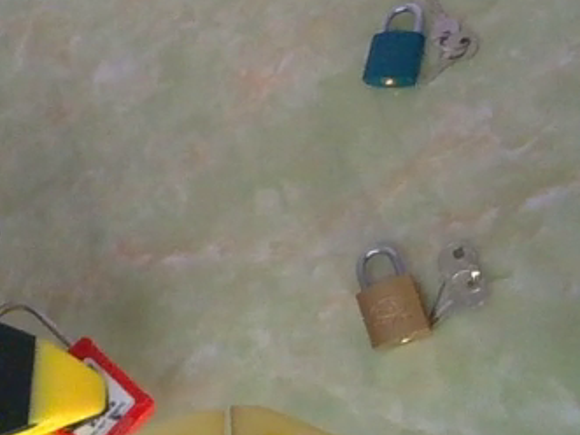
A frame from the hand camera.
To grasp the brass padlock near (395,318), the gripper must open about 2.4 cm.
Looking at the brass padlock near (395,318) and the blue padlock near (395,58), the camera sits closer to the brass padlock.
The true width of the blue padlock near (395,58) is 2.4 cm.
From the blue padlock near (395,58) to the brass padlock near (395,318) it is 12.0 cm.
